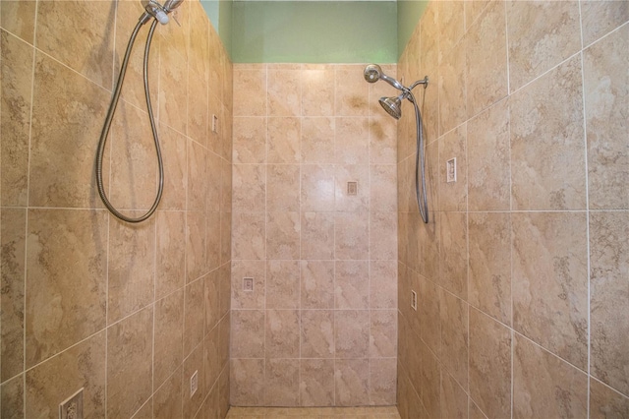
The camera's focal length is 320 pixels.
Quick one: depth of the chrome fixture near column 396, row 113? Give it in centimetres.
Looks like 142.2 centimetres.
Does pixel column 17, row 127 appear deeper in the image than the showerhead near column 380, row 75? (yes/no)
No
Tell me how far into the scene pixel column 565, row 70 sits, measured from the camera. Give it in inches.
Approximately 29.2 inches.
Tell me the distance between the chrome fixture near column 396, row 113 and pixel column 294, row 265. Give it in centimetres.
About 96.3 centimetres apart.
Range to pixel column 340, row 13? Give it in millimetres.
Roughly 1900 millimetres.
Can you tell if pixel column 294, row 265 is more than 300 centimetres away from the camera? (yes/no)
No
